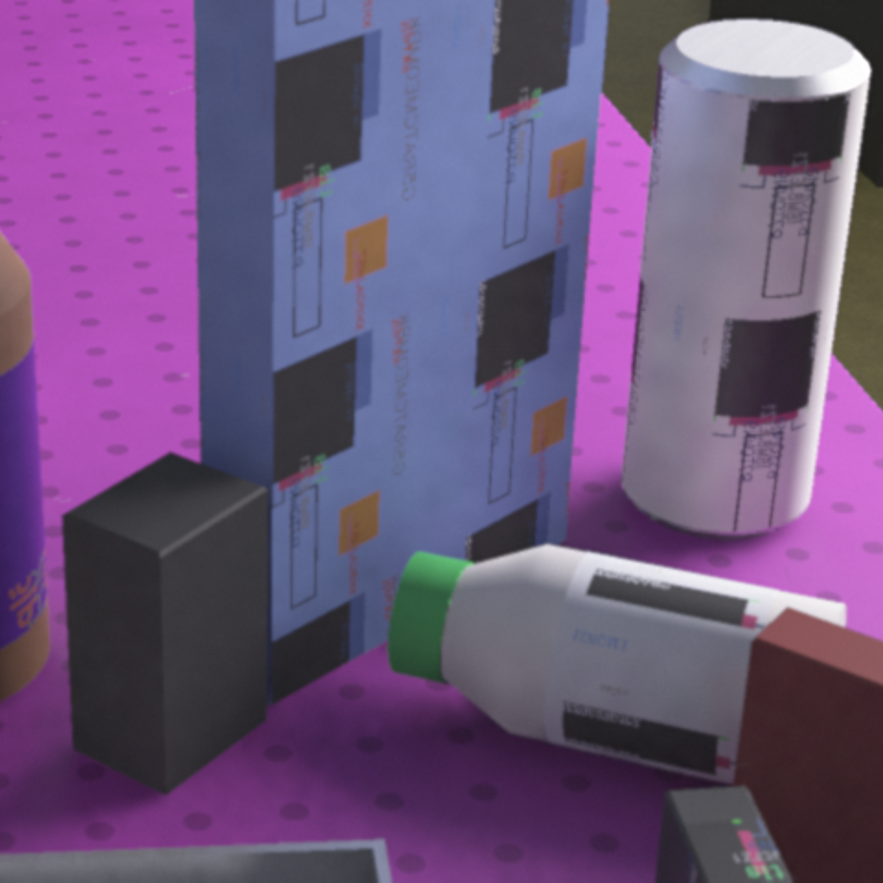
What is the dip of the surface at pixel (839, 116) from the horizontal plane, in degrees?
90 deg
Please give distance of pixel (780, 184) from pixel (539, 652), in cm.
14 cm
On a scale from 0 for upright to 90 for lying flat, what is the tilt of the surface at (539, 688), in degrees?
6 deg
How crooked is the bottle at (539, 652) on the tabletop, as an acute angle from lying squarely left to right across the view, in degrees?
18 deg
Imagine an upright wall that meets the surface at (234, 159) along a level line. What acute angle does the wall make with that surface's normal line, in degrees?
90 deg
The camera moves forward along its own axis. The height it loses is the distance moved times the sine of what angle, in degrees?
28 deg
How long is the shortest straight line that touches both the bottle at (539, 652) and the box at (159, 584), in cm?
3 cm
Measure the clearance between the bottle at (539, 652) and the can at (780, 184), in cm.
7 cm
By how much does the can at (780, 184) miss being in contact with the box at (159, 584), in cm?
14 cm
